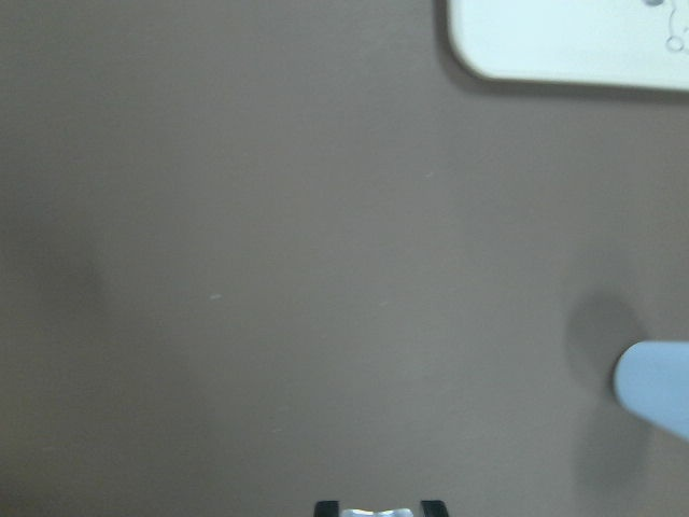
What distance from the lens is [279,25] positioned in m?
0.311

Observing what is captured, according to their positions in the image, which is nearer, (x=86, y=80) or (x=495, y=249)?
(x=86, y=80)

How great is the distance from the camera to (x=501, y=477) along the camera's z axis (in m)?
0.368

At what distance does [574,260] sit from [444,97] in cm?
16.2

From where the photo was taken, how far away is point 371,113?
1.090ft

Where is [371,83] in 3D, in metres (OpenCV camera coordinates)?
(0.018, -0.118, 0.332)

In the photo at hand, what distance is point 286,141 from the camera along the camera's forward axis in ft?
1.028

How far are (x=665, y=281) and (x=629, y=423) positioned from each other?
12.3 centimetres

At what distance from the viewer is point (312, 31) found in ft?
1.044

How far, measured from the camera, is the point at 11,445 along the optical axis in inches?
10.47

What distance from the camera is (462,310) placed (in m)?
0.356

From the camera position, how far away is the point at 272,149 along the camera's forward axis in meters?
0.311

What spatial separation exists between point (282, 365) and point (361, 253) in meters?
0.088

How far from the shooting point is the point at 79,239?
27.6cm

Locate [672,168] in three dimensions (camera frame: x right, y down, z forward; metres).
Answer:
(0.277, -0.079, 0.423)

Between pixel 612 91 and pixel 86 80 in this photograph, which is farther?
pixel 612 91

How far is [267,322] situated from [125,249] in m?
0.093

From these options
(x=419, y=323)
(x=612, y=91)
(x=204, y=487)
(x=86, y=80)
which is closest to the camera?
(x=86, y=80)

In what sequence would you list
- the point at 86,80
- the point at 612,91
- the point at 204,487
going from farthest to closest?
the point at 612,91 > the point at 204,487 > the point at 86,80

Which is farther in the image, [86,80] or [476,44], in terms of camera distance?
[476,44]

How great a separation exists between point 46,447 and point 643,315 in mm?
436

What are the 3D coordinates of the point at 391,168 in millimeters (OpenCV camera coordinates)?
(31, -62, 337)

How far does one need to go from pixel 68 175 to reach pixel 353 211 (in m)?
0.167
